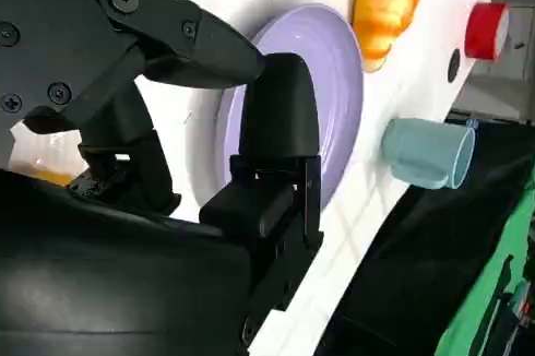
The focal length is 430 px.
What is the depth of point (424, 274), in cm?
92.5
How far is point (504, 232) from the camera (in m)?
0.968
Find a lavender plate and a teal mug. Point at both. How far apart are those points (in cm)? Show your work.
Lavender plate: pixel (313, 31), depth ≈ 35.0 cm
Teal mug: pixel (427, 154), depth ≈ 51.1 cm
Difference across the image ≈ 18.6 cm
Depth difference = 51.1 − 35.0 = 16.1 cm
Straight-line distance = √(difference across the image² + depth difference²) = √(18.6² + 16.1²) = 24.6 cm
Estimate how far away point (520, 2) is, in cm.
190.4
